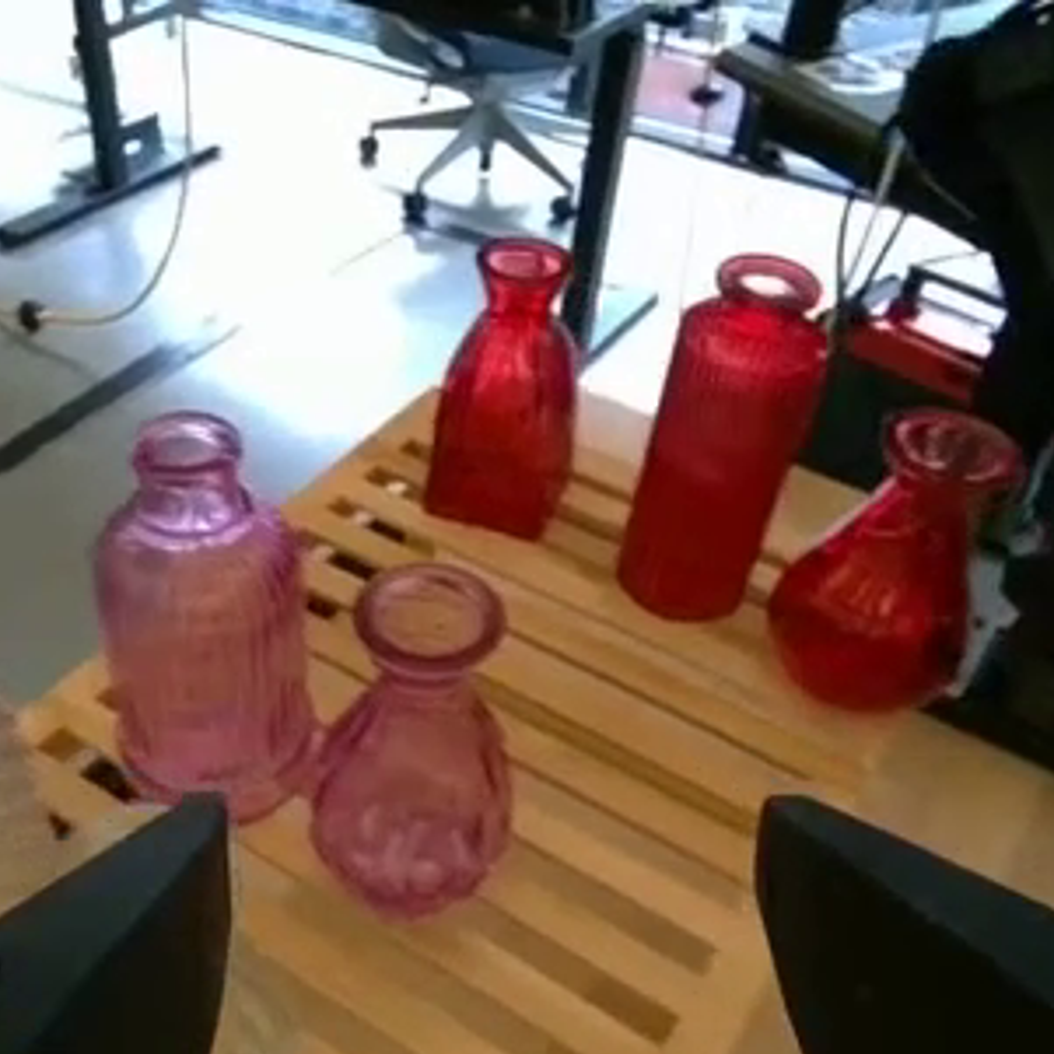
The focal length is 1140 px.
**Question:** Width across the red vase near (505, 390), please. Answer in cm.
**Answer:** 5.3 centimetres

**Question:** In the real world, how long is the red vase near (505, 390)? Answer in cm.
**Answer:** 11.3 centimetres

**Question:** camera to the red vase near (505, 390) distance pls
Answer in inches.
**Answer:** 17.4 inches

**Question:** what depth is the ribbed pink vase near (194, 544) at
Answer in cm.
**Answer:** 30.4 centimetres

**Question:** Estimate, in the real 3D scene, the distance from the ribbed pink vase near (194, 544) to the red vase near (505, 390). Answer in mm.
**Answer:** 183 millimetres

